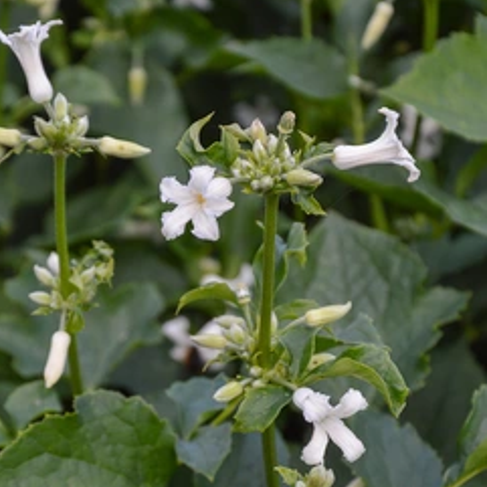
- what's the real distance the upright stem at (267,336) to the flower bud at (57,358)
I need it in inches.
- Approx. 2.9 in
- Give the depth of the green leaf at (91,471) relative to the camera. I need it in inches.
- Approx. 19.5 in
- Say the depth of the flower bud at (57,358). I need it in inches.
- Approx. 19.9 in
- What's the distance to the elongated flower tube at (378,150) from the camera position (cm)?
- Approx. 46.0 cm
